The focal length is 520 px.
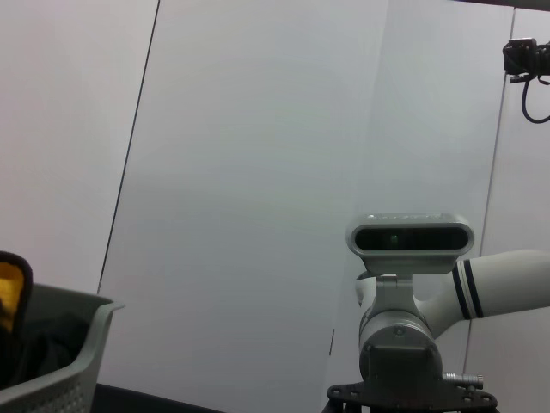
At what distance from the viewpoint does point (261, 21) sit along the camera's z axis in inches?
36.00

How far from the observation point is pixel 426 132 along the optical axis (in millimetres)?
1400

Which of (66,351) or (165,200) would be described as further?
(165,200)

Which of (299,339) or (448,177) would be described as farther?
(448,177)

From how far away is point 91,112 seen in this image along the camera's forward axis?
2.610ft

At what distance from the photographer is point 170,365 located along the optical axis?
33.78 inches

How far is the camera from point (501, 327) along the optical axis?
1.250 metres

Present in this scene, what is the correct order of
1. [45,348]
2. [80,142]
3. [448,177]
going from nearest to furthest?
[45,348]
[80,142]
[448,177]

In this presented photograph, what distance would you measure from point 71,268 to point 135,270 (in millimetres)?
106

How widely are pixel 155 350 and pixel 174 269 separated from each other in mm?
134

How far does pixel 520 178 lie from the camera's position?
52.89 inches

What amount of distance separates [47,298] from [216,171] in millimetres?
474

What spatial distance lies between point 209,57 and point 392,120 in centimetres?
66.8

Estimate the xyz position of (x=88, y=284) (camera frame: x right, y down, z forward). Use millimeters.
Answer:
(-297, 123, 862)

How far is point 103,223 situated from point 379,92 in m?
0.880

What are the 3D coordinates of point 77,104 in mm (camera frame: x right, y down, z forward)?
(-276, -151, 760)

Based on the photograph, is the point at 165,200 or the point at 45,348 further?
the point at 165,200

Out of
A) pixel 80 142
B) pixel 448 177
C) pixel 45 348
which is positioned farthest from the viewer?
pixel 448 177

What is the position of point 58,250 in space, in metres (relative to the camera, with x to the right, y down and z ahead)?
(-0.309, 0.061, 0.774)

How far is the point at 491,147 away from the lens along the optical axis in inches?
53.87

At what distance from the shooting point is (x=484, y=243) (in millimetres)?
1326

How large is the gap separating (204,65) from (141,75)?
112 mm

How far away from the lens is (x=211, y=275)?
0.865m
